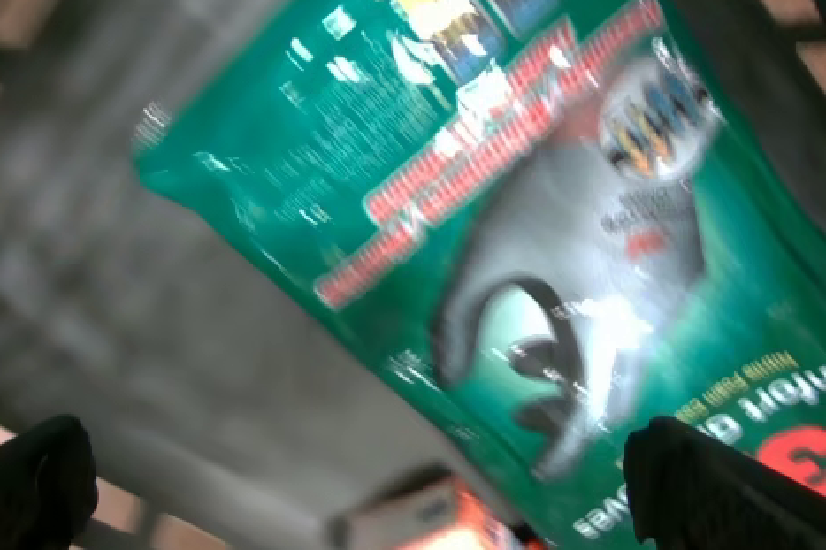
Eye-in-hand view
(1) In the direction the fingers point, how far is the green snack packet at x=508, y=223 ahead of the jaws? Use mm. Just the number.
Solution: 85
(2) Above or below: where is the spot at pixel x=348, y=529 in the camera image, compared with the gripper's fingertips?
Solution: Below.
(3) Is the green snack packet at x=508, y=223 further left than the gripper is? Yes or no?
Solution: No.
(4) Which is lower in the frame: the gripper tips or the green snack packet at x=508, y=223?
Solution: The gripper tips.
